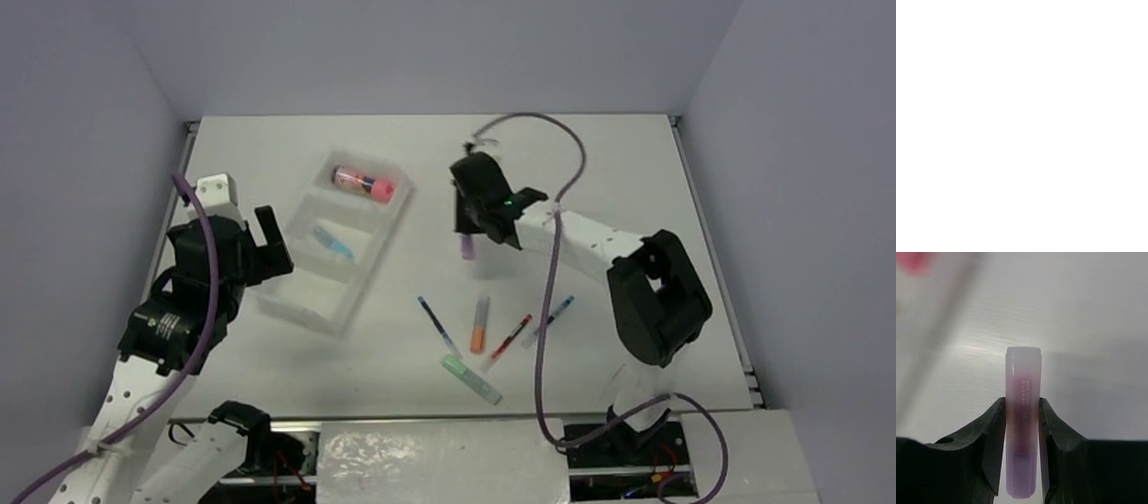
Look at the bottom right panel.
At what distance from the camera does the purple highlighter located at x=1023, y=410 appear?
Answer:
Approx. 0.140 m.
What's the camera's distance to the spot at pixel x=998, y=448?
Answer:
Approx. 0.108 m.
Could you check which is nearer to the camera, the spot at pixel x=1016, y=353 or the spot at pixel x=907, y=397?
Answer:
The spot at pixel x=1016, y=353.
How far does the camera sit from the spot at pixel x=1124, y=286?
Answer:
Approx. 0.213 m.
